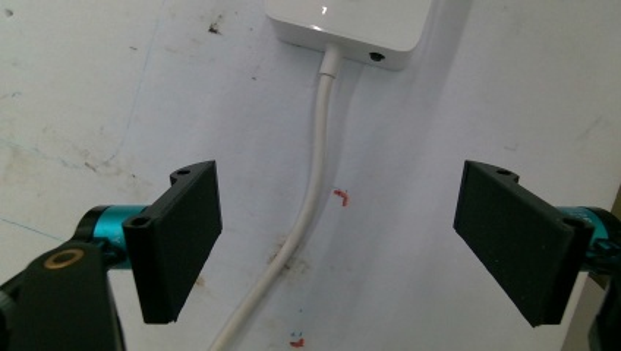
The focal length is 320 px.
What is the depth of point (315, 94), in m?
0.198
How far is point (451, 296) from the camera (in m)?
0.187
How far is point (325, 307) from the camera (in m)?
0.197
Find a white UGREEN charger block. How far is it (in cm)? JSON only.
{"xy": [374, 27], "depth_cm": 16.5}
